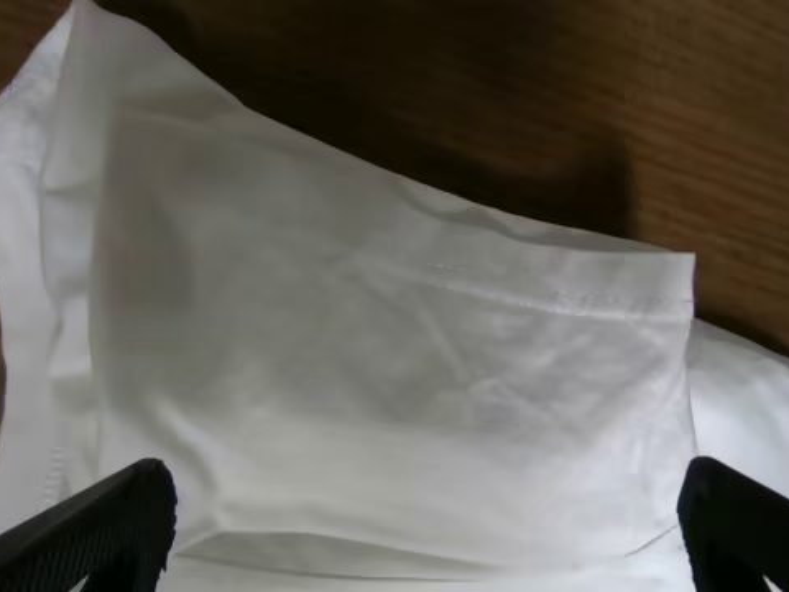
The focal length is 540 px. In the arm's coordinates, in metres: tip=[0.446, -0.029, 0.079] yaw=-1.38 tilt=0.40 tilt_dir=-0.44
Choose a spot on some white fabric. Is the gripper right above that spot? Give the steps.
White fabric: at (401, 377)
Spot straight below the gripper: (357, 375)
Gap right in the image ≈ 0.014 m
Gap up in the image ≈ -0.002 m
Image right, in the arm's axes = (cos(yaw), sin(yaw)) = (cos(-1.38), sin(-1.38)) = (0.190, -0.982)
Image up, in the arm's axes = (-sin(yaw), cos(yaw)) = (0.982, 0.190)
Move = gap right × image right + gap up × image up = 0.014 × (0.190, -0.982) + (-0.002) × (0.982, 0.190) = (0.001, -0.014) m
Target = tip + move = (0.446, -0.029) + (0.001, -0.014) = (0.447, -0.043) m
Length of the move = √(0.001² + (-0.014)²) = 0.014 m
Lined up (within 0.02 m)? 0.014 < 0.02, so yes
